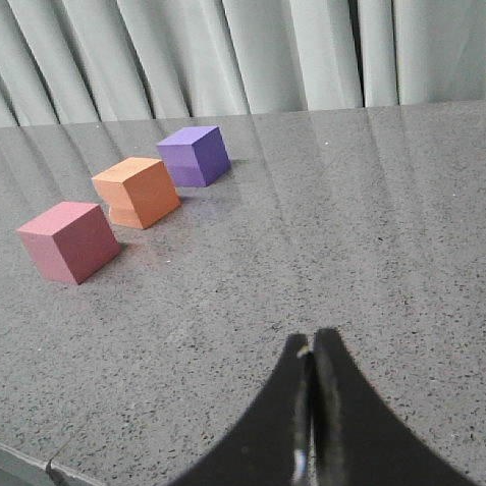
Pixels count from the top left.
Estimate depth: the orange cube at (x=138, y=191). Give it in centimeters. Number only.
56.0
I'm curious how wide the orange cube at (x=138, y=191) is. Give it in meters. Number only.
0.075
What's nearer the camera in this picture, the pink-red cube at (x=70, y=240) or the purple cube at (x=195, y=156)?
pink-red cube
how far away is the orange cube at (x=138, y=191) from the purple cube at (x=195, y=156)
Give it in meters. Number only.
0.094
